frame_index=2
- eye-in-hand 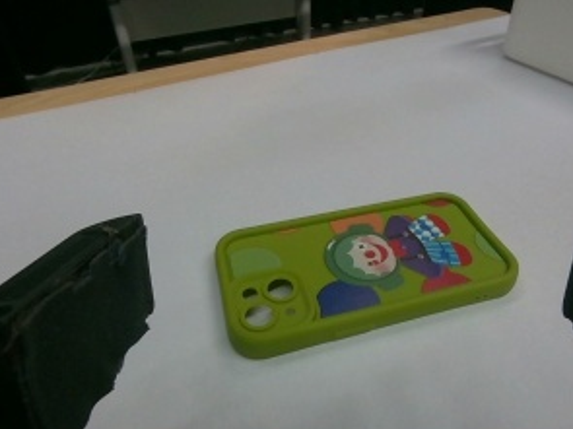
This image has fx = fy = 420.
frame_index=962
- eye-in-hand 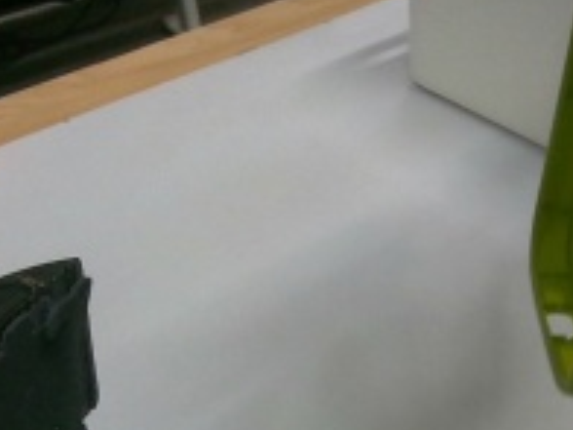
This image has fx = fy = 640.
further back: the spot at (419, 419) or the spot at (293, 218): the spot at (293, 218)
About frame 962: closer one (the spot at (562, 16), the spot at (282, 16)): the spot at (562, 16)
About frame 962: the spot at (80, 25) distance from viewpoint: 205.0 cm
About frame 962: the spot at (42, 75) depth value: 181.8 cm
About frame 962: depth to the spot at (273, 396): 23.2 cm
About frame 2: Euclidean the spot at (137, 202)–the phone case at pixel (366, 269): 15.4 cm
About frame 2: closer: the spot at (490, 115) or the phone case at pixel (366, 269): the phone case at pixel (366, 269)
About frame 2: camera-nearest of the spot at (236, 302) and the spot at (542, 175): the spot at (236, 302)
